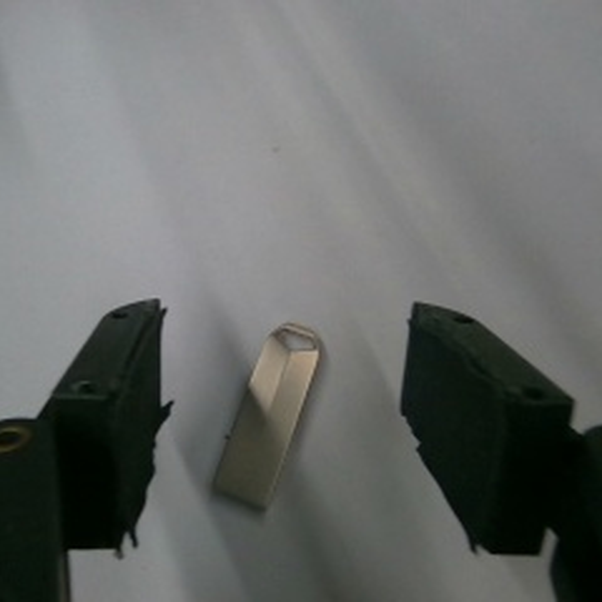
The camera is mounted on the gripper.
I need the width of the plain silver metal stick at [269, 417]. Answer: The plain silver metal stick at [269, 417] measures 13 millimeters across.
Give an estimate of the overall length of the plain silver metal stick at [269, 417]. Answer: Taking its longest dimension, the plain silver metal stick at [269, 417] measures about 40 millimeters.
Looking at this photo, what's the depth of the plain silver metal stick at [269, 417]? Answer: The plain silver metal stick at [269, 417] lies at roughly 116 millimeters from the camera.
